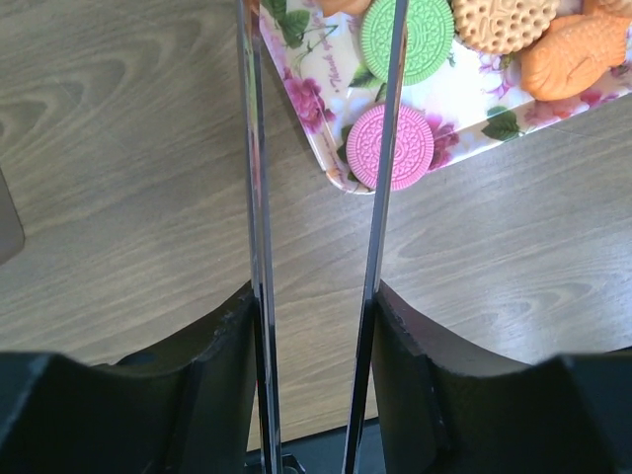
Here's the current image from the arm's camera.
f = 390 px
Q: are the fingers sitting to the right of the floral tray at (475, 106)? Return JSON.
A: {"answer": false}
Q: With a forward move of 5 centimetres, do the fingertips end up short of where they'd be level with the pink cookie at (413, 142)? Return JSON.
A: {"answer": true}
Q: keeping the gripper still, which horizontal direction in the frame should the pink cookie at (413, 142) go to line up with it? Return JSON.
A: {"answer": "left"}
